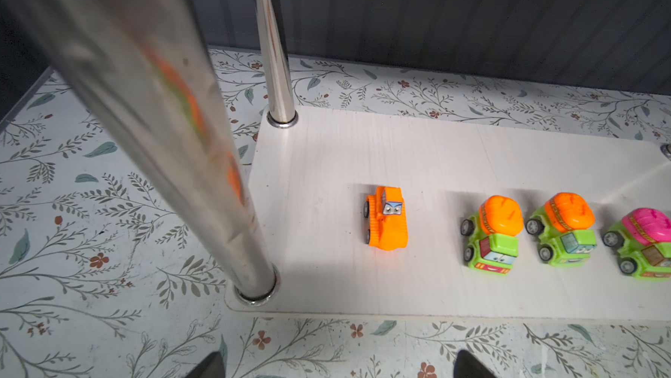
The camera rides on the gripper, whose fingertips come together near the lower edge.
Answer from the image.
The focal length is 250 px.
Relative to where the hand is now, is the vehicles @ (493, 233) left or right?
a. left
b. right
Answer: b. right
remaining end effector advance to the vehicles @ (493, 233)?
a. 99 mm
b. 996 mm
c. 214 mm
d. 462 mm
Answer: a. 99 mm
